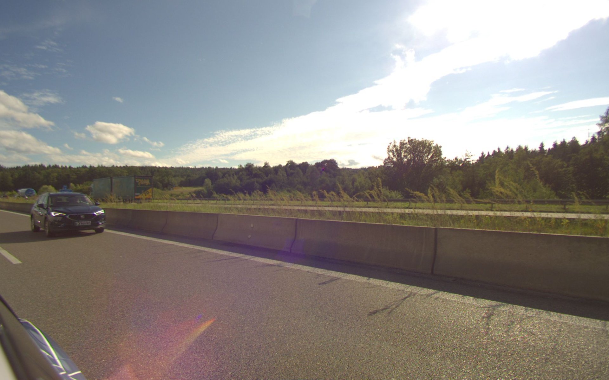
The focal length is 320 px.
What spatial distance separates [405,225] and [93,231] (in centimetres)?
1280

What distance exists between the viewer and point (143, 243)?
32.3 ft

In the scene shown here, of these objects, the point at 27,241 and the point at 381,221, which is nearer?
the point at 381,221

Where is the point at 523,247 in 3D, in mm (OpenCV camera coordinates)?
(3579, 904, 5056)

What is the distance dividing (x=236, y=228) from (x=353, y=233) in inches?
165

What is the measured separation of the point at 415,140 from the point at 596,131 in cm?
4052

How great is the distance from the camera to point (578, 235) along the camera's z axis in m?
4.60

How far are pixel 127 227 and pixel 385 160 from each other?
6472cm

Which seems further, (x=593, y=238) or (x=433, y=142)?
(x=433, y=142)

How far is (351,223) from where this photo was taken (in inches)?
279

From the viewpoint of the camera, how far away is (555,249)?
475 centimetres

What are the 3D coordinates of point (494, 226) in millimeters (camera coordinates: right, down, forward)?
(3628, 681, 5880)

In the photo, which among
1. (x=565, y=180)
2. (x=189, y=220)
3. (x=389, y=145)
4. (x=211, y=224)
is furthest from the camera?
(x=389, y=145)

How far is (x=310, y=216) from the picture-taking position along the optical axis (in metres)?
9.48

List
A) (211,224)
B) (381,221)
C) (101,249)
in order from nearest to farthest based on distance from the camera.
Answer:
(381,221), (101,249), (211,224)

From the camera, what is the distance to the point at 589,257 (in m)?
4.51

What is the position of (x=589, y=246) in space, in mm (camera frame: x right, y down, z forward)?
(4158, 807, 4535)

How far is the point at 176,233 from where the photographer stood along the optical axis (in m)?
11.8

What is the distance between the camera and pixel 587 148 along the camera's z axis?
175ft

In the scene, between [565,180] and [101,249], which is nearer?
[101,249]

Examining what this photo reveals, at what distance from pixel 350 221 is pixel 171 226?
8.05 metres

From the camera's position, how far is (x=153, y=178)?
42.9 metres

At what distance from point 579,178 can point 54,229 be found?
67946mm
